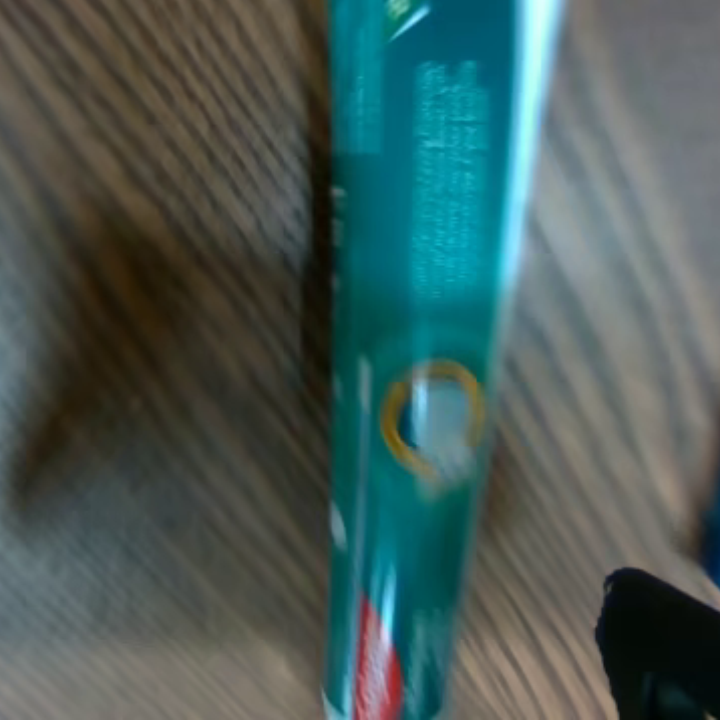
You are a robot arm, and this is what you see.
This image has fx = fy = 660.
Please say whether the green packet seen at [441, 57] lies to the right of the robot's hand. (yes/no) yes
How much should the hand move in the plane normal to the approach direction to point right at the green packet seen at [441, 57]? It's 1.9 cm to the right and 7.1 cm up in the gripper's frame.
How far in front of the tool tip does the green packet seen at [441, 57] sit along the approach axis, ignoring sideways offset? Close to 1.4 cm.
